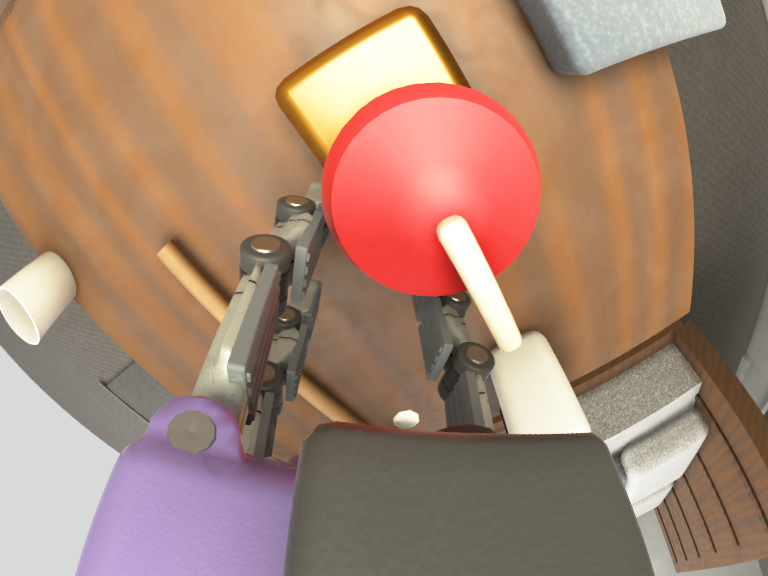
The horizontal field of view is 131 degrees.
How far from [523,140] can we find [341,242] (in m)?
0.06

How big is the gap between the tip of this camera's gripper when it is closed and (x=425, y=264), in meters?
0.06

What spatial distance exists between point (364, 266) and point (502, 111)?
2.35 inches

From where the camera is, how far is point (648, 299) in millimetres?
228

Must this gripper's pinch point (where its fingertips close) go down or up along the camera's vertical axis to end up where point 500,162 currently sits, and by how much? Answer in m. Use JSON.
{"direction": "up", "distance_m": 0.030}

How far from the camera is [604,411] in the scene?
978 millimetres

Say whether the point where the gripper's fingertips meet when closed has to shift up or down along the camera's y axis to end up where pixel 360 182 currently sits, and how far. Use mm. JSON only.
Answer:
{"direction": "up", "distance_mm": 25}

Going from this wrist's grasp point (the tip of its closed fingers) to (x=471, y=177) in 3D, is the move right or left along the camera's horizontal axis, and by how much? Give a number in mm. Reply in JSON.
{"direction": "right", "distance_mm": 28}

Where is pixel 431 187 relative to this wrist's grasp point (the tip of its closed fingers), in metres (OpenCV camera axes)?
(0.018, -0.022, -0.077)

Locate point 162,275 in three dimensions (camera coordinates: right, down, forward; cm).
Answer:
(-16.0, -0.9, 20.6)

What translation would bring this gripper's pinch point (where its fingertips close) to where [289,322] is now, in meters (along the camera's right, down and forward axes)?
(-0.035, 0.017, -0.011)

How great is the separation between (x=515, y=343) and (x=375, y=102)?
0.08m

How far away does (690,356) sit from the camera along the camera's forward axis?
836 millimetres

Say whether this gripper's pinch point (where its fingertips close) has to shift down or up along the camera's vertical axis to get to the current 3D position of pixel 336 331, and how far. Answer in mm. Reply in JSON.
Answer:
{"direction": "down", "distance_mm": 33}

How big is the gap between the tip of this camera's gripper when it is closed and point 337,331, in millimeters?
92

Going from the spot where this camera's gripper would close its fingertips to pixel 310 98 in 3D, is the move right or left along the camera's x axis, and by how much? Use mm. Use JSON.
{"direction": "left", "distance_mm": 25}

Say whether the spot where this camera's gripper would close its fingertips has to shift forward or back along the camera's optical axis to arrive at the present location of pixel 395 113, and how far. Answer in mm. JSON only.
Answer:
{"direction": "back", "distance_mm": 79}

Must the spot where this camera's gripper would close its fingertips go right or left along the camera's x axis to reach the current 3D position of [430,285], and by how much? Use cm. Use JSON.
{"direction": "right", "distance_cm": 2.0}

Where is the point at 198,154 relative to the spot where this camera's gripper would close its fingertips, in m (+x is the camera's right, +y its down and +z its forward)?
(-0.101, -0.075, 0.008)

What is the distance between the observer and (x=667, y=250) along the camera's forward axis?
0.660ft
